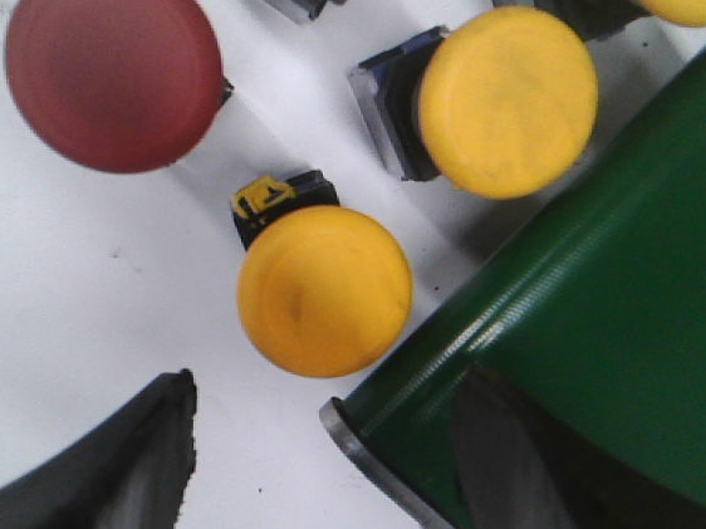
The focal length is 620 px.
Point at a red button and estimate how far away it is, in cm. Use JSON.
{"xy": [116, 78], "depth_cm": 11.4}
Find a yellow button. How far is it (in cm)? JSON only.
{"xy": [509, 84], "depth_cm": 12.6}
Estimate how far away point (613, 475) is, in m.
0.078
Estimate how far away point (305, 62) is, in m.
0.191
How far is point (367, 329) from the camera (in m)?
0.135
